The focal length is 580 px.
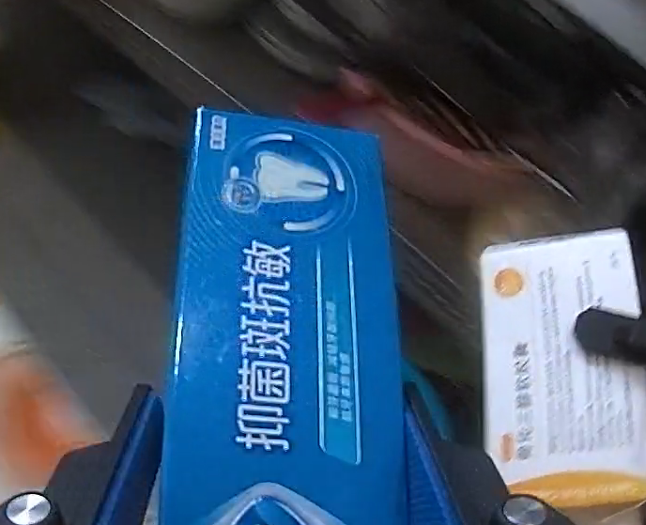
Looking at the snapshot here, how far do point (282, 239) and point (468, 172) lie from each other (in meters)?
0.491

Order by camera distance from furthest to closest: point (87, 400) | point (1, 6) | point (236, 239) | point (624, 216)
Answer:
point (1, 6) → point (87, 400) → point (624, 216) → point (236, 239)

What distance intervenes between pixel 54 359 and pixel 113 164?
434 millimetres

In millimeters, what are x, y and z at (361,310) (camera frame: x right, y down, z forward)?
(8, 10, 122)

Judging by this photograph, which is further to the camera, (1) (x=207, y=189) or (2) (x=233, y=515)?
(1) (x=207, y=189)

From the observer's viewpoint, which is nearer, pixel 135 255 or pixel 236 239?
pixel 236 239

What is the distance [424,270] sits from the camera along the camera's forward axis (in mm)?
601

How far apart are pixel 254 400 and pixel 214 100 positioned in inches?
24.87

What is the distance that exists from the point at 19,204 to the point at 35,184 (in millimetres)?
60

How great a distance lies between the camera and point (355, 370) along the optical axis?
0.114m

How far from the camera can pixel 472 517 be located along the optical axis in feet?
0.265

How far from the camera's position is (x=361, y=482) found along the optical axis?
0.334 ft

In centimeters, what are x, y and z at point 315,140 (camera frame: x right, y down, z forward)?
(-0.2, -3.1, 14.4)

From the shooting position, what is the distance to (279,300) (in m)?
0.118

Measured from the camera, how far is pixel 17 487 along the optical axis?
202mm

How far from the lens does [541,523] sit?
0.075 meters

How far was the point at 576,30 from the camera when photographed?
27.95 inches

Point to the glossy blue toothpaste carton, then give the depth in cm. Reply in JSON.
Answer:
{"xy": [282, 381], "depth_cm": 10.9}
